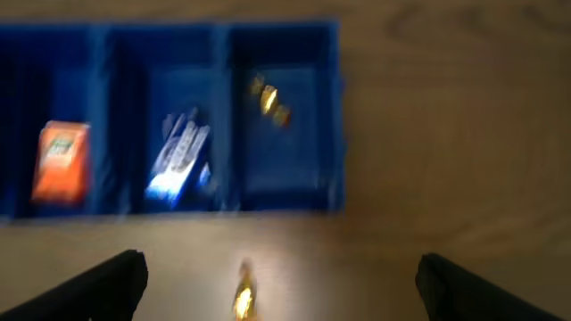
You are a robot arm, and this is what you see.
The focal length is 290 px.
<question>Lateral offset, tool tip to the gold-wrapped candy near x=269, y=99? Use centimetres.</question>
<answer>Approximately 2.0 cm to the left.</answer>
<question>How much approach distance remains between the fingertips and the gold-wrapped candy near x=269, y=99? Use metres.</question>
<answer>0.237 m ahead.</answer>
